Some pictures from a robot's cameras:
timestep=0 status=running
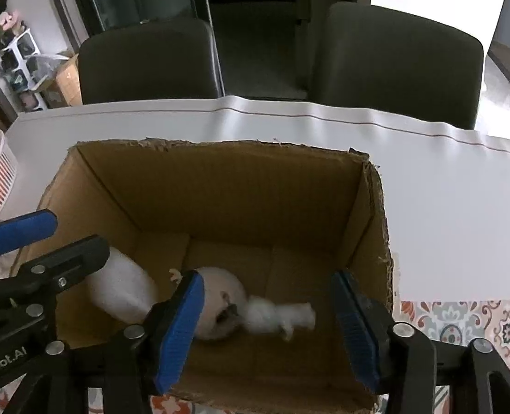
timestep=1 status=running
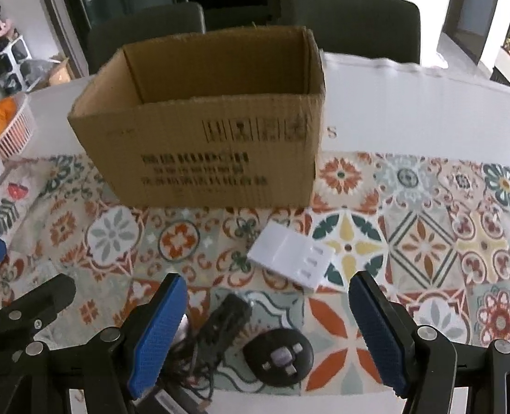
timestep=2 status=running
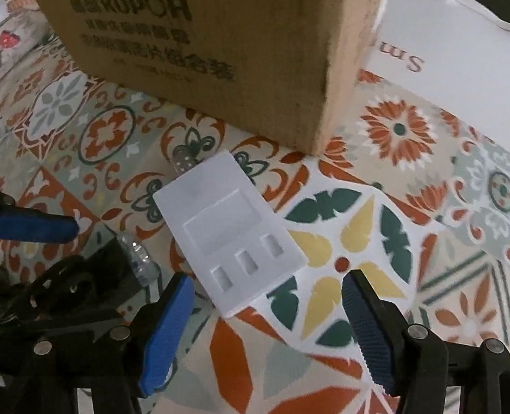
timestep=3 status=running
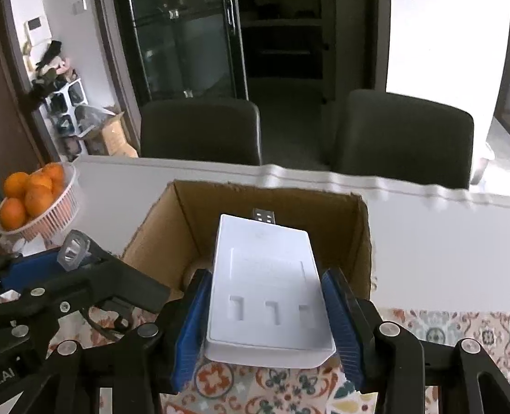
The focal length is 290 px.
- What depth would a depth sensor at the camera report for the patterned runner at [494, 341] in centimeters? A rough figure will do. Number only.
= 26
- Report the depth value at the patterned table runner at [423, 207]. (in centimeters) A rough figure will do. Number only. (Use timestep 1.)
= 30
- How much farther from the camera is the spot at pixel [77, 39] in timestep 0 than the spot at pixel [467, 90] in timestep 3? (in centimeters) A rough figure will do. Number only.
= 20
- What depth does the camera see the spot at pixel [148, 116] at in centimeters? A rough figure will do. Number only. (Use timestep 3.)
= 73
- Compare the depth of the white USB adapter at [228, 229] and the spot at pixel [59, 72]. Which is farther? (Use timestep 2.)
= spot at pixel [59, 72]
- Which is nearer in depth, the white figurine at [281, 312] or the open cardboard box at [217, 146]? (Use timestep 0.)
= open cardboard box
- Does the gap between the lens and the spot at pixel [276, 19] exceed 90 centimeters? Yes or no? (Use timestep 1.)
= Yes
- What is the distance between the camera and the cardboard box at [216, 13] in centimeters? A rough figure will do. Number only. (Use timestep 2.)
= 9
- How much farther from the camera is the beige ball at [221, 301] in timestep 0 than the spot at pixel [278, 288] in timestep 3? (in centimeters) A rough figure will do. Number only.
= 12
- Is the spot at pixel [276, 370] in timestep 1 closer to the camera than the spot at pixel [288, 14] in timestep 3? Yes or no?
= Yes
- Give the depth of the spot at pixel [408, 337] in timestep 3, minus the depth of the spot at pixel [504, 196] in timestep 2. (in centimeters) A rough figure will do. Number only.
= -8
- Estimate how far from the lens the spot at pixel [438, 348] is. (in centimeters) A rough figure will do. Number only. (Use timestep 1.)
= 6
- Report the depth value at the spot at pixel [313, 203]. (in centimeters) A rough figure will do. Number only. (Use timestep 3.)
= 31
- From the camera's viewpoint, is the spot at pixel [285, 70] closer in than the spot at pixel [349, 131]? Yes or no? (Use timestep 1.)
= Yes
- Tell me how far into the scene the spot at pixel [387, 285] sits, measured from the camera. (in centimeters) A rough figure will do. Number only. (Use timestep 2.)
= 14
